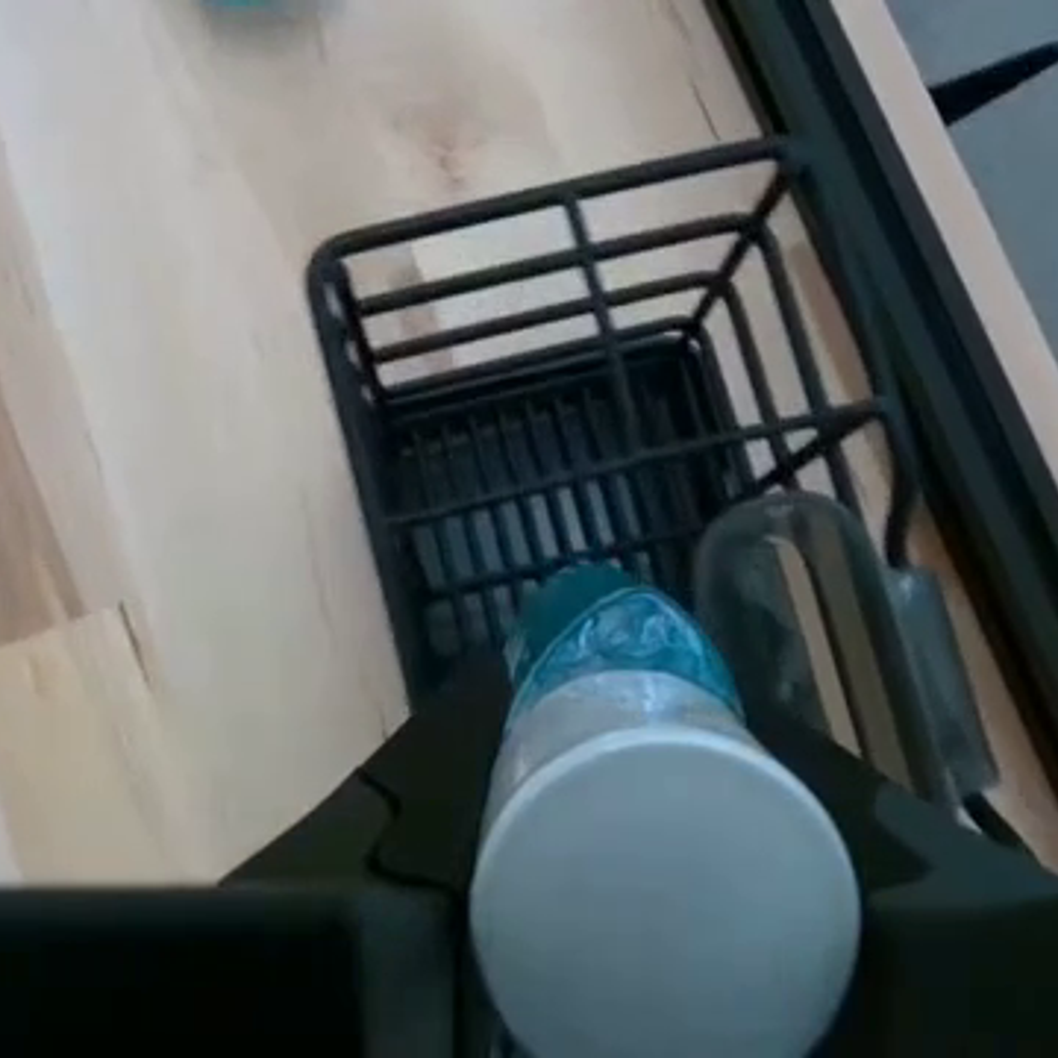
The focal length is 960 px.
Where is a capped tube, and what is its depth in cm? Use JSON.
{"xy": [653, 839], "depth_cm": 5.7}
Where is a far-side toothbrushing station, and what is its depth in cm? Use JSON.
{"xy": [589, 415], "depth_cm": 19.2}
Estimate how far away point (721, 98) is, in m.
0.20
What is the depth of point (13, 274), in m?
0.21
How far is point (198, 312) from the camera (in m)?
0.20
